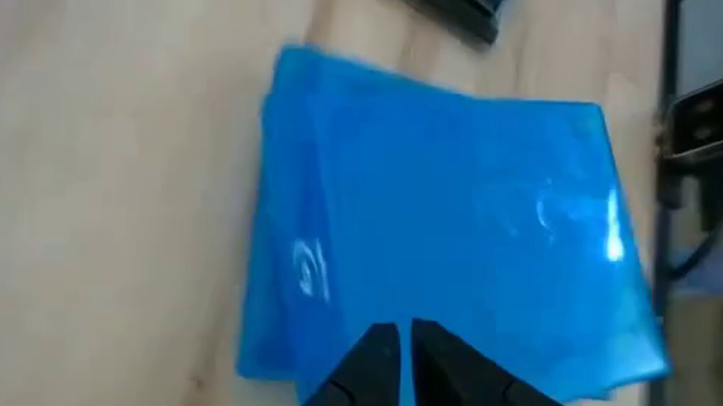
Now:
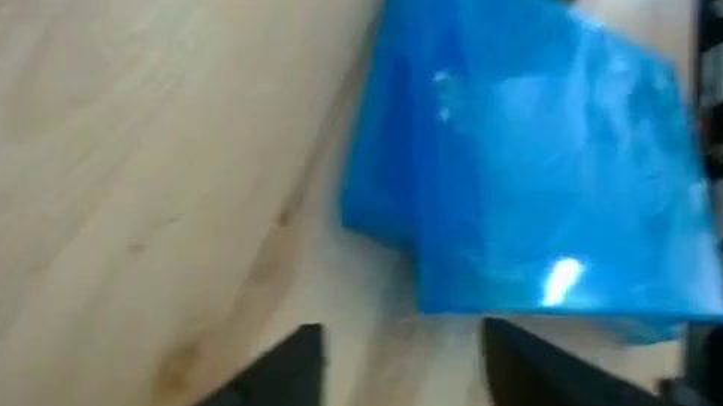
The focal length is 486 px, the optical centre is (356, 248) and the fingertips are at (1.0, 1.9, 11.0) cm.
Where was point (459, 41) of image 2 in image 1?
[322, 189]
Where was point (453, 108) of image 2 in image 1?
[318, 273]
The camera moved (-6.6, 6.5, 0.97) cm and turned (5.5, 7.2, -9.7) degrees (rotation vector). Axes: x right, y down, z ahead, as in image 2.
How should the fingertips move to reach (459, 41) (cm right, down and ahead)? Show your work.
Match in image 1: (322, 189)
Lens distortion: small
Without the rotation = (322, 189) rotated by (-5.5, -7.2, 9.7) degrees = (267, 225)
Parallax in x = 267 − 459 = -192 px
Pixels from centre = 267 − 356 = -89 px
Depth = (focal length × move right − pixels from centre × move ahead) ÷ parallax = (486 × (-6.6) − (-89) × 0.97) ÷ (-192) = (-3207.6 − (-86.33)) ÷ (-192) = -3121.27 ÷ (-192) = 16.3 cm
Right of the camera = (x − centre x) × depth ÷ focal length = (459 − 356) × 16.3 ÷ 486 = 3.5 cm
Down from the camera = (y − centre y) × depth ÷ focal length = (41 − 248) × 16.3 ÷ 486 = -6.9 cm
From the fingertips = (right, down, depth) − fingertips = (3.5, -6.9, 16.3) − (1.0, 1.9, 11.0) = (2.5, -8.8, 5.3) cm
Between the fingers? no
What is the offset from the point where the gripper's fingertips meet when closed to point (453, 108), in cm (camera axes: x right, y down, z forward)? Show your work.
Match in image 1: (318, 273)
Lens distortion: small
Without the rotation = (318, 273) rotated by (-5.5, -7.2, 9.7) degrees = (247, 309)
Parallax in x = 247 − 453 = -206 px
Pixels from centre = 247 − 356 = -109 px
Depth = (focal length × move right − pixels from centre × move ahead) ÷ parallax = (486 × (-6.6) − (-109) × 0.97) ÷ (-206) = (-3207.6 − (-105.73)) ÷ (-206) = -3101.87 ÷ (-206) = 15.1 cm
Right of the camera = (x − centre x) × depth ÷ focal length = (453 − 356) × 15.1 ÷ 486 = 3.0 cm
Down from the camera = (y − centre y) × depth ÷ focal length = (108 − 248) × 15.1 ÷ 486 = -4.3 cm
From the fingertips = (right, down, depth) − fingertips = (3.0, -4.3, 15.1) − (1.0, 1.9, 11.0) = (2.0, -6.2, 4.1) cm
Between the fingers? no
